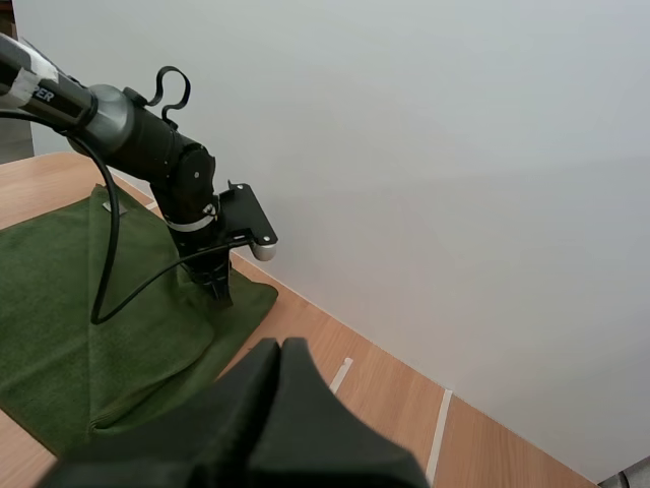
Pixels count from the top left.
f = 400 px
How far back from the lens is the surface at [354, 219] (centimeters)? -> 57cm.
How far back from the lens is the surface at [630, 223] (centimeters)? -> 43cm.
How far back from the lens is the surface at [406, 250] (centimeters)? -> 56cm.
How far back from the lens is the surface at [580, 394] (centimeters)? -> 55cm.
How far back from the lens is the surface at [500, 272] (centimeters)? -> 52cm.
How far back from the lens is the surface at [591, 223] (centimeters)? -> 45cm.
